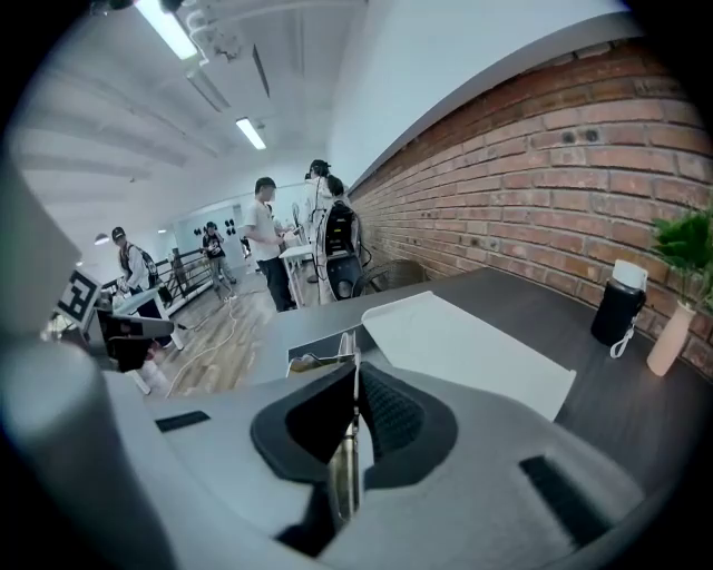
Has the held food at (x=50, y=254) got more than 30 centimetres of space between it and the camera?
no held food in this image
Find any container and give the pixel.
(x=315, y=347)
